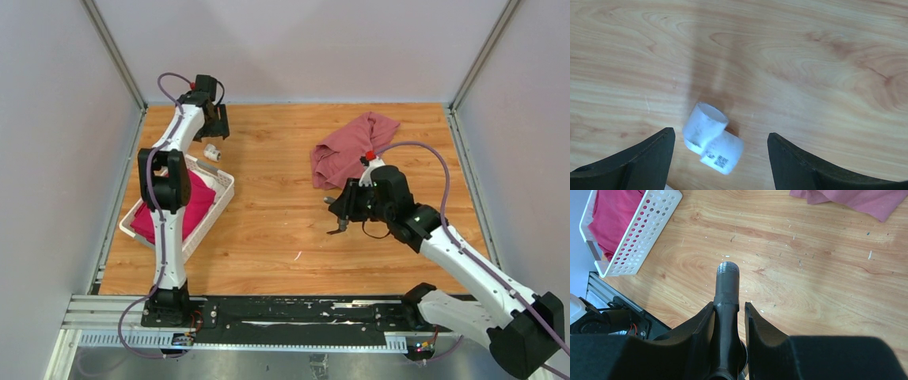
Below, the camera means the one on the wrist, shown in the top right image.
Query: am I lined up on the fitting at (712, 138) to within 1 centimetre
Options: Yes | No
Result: No
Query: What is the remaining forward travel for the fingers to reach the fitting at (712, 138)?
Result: 0.011 metres
